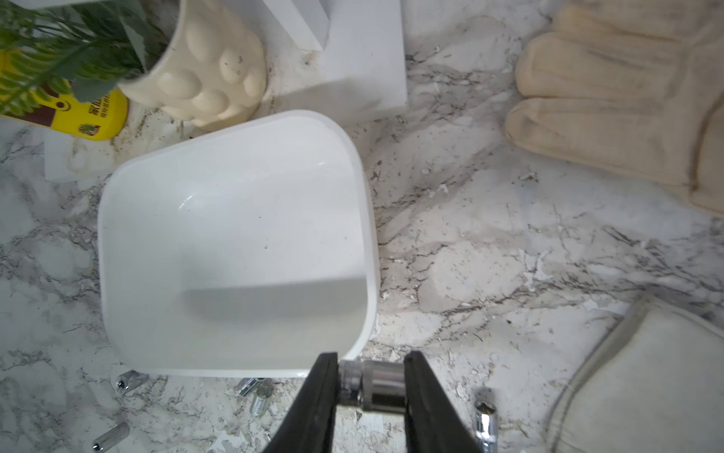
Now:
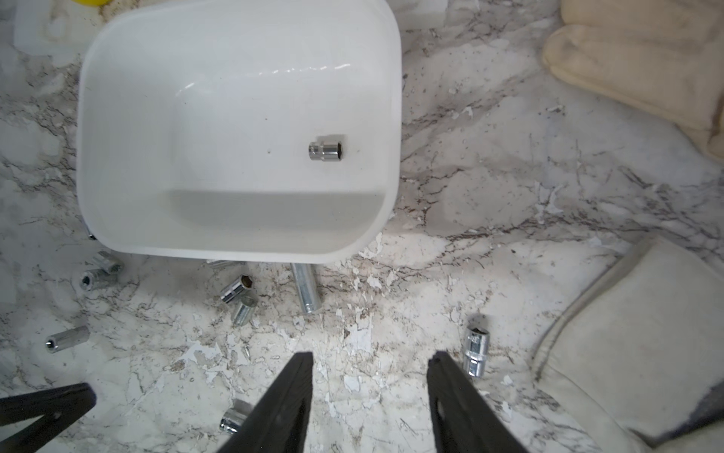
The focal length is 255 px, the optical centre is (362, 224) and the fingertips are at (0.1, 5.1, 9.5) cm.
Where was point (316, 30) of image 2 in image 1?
[290, 146]
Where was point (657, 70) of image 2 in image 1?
[620, 134]
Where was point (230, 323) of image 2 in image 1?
[250, 412]
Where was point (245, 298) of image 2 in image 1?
[261, 387]
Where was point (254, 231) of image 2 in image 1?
[262, 323]
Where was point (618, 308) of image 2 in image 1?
[625, 376]
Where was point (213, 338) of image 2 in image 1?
[237, 427]
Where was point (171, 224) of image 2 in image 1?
[188, 325]
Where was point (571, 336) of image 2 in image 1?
[581, 407]
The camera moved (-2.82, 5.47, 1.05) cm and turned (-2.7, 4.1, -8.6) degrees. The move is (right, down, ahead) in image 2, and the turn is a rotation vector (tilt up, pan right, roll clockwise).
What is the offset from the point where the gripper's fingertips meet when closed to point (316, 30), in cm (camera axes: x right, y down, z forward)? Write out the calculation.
Same point in image 1: (290, 146)
Lens distortion: small, but non-square pixels can throw off triangulation
Depth ≈ 18.5 cm
Right of the camera ≈ -3.4 cm
Down from the camera ≈ -13.2 cm
From the fingertips = (right, down, depth) - fingertips = (-3.4, -13.2, 18.5) - (0.1, 5.1, 9.5) = (-3.5, -18.3, 9.0) cm
Between the fingers? no
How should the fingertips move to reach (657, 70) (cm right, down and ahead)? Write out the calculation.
Same point in image 1: (620, 134)
Lens distortion: small
With the camera's turn undone = (620, 134) rotated by (2.7, -4.1, 8.6) degrees = (599, 163)
Parallax in y = 163 - 70 = 93 px
Pixels from centre = 163 - 224 = -61 px
Depth = (focal length * move down - pixels from centre * move ahead) / parallax = (255 * 5.47 - (-61) * 1.05) / 93 = (1394.85 - (-64.05)) / 93 = 1458.9 / 93 = 15.7 cm
Right of the camera ≈ 18.3 cm
Down from the camera ≈ -9.0 cm
From the fingertips = (right, down, depth) - fingertips = (18.3, -9.0, 15.7) - (0.1, 5.1, 9.5) = (18.2, -14.1, 6.2) cm
Between the fingers? no
